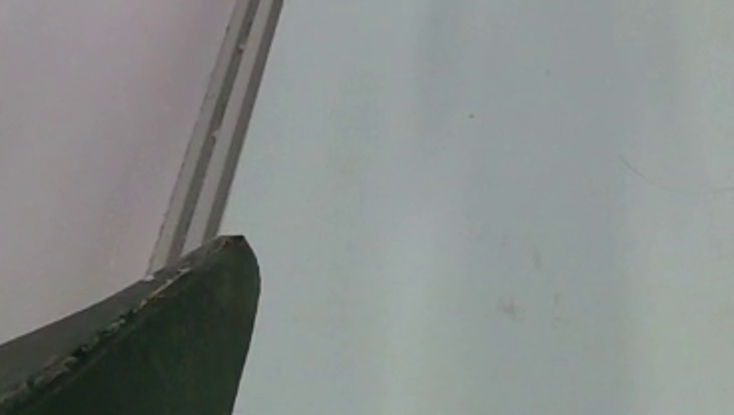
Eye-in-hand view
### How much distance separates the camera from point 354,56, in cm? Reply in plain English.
Point 354,56 has a depth from the camera of 56.0 centimeters.

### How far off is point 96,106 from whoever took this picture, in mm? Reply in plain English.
Looking through the camera, point 96,106 is about 534 millimeters away.

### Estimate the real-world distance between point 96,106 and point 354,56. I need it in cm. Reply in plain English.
Point 96,106 and point 354,56 sit about 15.6 centimeters from each other.

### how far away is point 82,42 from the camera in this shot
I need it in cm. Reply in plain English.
Seen from the camera, point 82,42 lies at a depth of 52.1 centimeters.

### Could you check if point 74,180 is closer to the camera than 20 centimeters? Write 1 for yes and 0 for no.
0

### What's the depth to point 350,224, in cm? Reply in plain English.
Measured from the camera, point 350,224 is 48.9 centimeters away.

